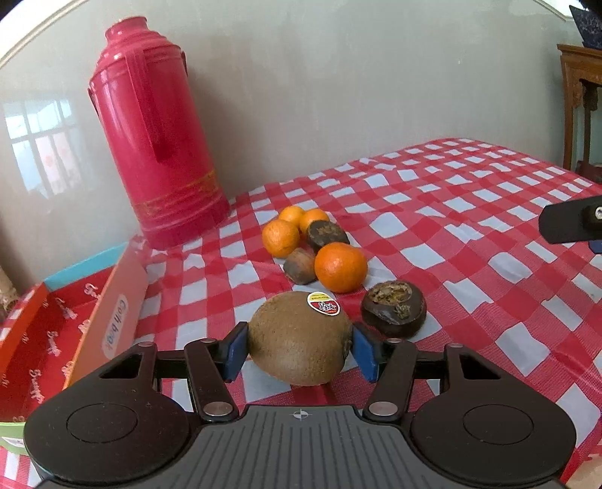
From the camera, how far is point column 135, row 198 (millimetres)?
About 338 millimetres.
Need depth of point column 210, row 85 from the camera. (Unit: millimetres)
About 402 millimetres.
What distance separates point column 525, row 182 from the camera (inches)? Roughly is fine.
About 12 inches.
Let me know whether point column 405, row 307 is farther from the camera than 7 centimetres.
Yes.
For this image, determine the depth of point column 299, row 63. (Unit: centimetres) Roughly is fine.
About 42 centimetres.
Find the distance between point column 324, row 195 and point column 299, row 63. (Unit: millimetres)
About 268 millimetres.
